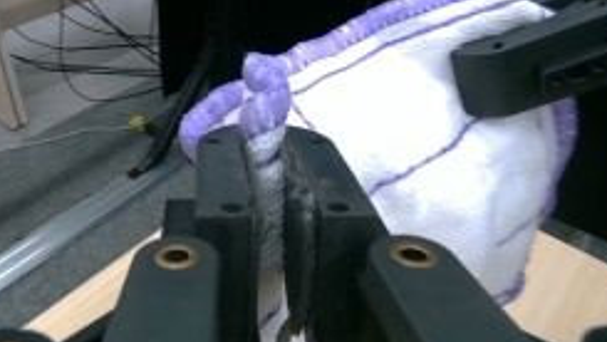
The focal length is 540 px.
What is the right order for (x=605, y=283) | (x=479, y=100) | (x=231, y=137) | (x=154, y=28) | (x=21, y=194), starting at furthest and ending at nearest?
(x=154, y=28) > (x=21, y=194) > (x=605, y=283) > (x=479, y=100) > (x=231, y=137)

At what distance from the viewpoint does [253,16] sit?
4.647 ft

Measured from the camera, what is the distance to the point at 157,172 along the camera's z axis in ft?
4.818

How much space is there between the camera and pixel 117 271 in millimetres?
468

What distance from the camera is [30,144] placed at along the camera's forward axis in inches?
59.62

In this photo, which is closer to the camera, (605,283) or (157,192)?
(605,283)

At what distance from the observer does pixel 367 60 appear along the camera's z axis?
15.0 centimetres

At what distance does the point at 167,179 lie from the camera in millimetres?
1456

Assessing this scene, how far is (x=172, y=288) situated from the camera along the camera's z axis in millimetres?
64

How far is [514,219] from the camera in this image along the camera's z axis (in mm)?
167

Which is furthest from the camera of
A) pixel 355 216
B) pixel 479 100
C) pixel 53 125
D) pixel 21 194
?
pixel 53 125

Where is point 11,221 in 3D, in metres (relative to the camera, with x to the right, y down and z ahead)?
(-0.747, 0.133, 1.289)

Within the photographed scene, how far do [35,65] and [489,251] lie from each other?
78.49 inches

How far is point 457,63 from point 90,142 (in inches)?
61.28

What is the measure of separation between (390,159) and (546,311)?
409 millimetres

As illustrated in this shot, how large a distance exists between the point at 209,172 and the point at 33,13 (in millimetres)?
1632

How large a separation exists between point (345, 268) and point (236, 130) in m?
0.046

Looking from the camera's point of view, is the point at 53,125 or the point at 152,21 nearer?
the point at 53,125

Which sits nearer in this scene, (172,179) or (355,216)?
(355,216)

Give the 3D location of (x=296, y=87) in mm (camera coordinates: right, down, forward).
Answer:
(-2, -22, 140)

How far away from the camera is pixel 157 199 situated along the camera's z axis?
1415mm

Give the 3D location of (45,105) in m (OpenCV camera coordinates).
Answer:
(-0.855, -0.215, 1.668)

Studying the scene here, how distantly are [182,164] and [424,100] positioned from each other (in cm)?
140.7
